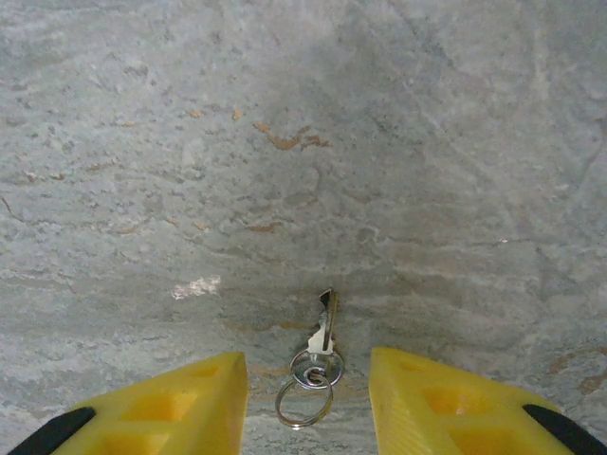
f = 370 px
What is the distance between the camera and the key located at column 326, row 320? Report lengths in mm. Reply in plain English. The z-distance from the camera to the key located at column 326, row 320 is 93mm.
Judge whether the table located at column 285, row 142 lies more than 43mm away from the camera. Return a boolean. True
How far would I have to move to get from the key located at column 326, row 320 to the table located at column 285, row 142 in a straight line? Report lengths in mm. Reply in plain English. The 3D distance between the key located at column 326, row 320 and the table located at column 285, row 142 comes to 45mm.
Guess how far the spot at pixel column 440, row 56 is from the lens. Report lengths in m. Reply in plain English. The spot at pixel column 440, row 56 has a depth from the camera of 0.068m.
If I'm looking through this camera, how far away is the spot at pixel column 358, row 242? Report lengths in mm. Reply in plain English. In this image, the depth of the spot at pixel column 358, row 242 is roughly 84mm.
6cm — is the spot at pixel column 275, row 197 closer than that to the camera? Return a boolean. False
